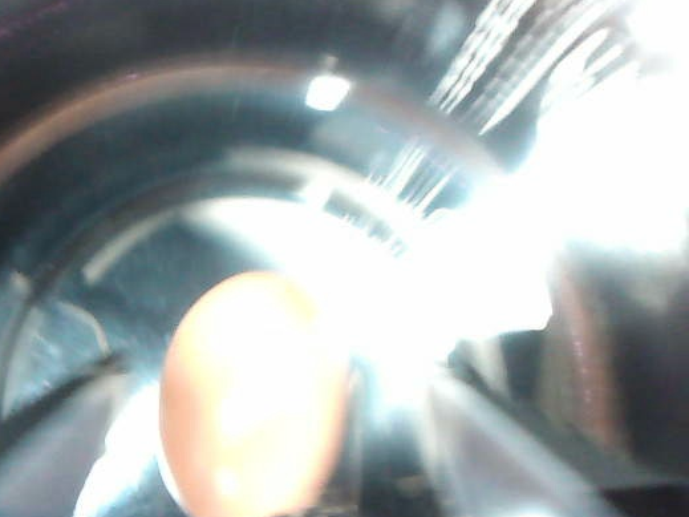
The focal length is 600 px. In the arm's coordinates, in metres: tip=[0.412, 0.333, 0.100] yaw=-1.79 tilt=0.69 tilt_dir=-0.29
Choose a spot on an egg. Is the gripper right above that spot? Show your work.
Egg: pixel (254, 416)
Where the gripper would land: (267, 374)
Gap right in the picture ~ -0.003 m
Gap up in the picture ~ -0.010 m
Picture right, in the arm's axes = (cos(yaw), sin(yaw)) = (cos(-1.79), sin(-1.79)) = (-0.217, -0.976)
Picture up, in the arm's axes = (-sin(yaw), cos(yaw)) = (0.976, -0.217)
Move = gap right * picture right + gap up * picture up = -0.003 * (-0.217, -0.976) + (-0.010) * (0.976, -0.217) = (-0.009, 0.005) m
Target = tip + move = (0.412, 0.333) + (-0.009, 0.005) = (0.403, 0.338) m
Length of the move = sqrt((-0.009)**2 + 0.005**2) = 0.010 m
Lined up (within 0.02 m)? 0.010 < 0.02, so yes
